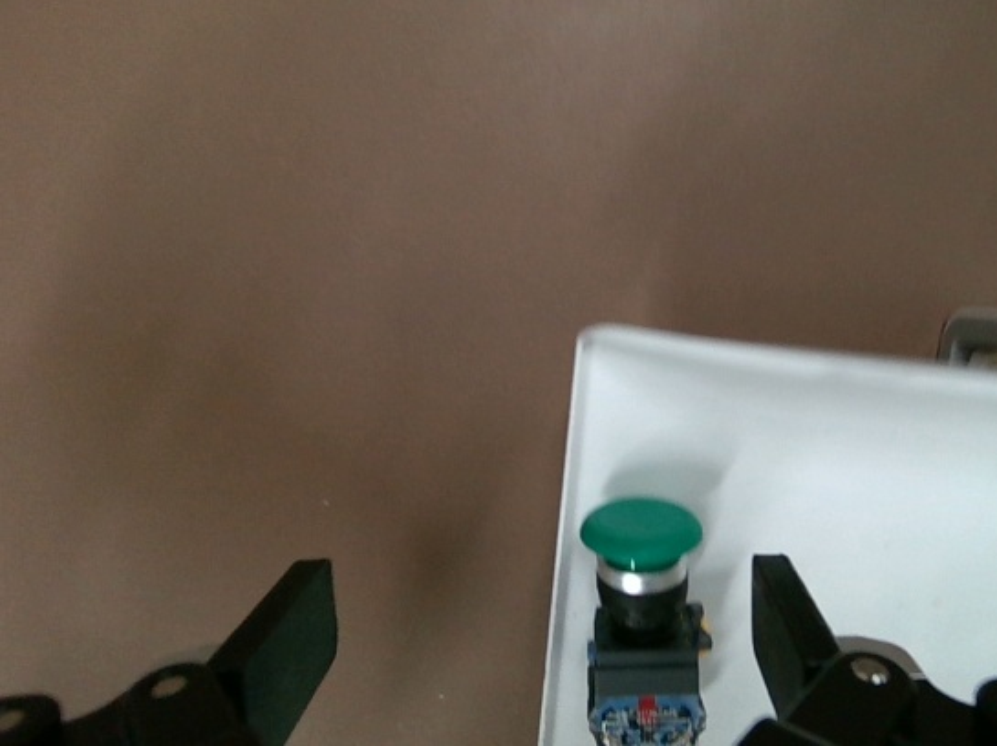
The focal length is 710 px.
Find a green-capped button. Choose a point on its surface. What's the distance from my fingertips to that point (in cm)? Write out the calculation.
Where the fingertips would meet: pixel (543, 567), depth ≈ 16.4 cm
Green-capped button: pixel (643, 534), depth ≈ 24.7 cm
Ahead = object depth - fingertip depth = 24.7 - 16.4 = 8.3 cm
Right of the fingertips ≈ 2.9 cm
Down from the fingertips ≈ 1.9 cm
Straight-line distance = sqrt(ahead^2 + right^2 + down^2) = sqrt(8.3^2 + 2.9^2 + 1.9^2) = 9.0 cm
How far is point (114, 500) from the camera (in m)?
0.32
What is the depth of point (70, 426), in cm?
32.1
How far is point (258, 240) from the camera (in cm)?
31.3
